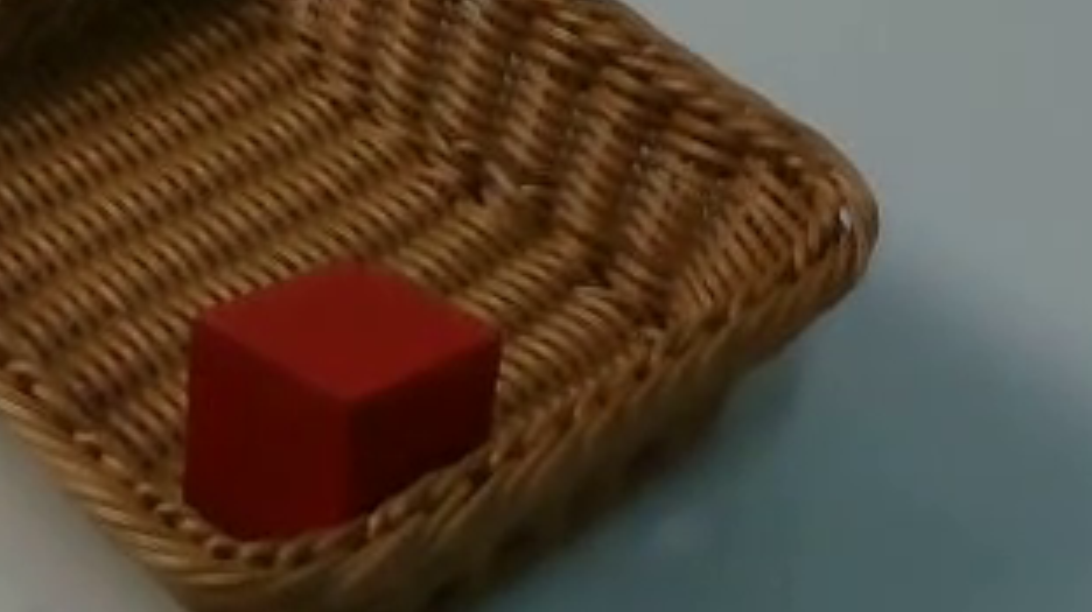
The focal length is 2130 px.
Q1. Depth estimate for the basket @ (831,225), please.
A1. Its depth is about 48.9 centimeters.

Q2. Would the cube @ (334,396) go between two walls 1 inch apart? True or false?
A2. false

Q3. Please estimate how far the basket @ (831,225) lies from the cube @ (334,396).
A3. It's about 13.1 centimeters.

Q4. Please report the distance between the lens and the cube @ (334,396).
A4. It's about 43.6 centimeters away.

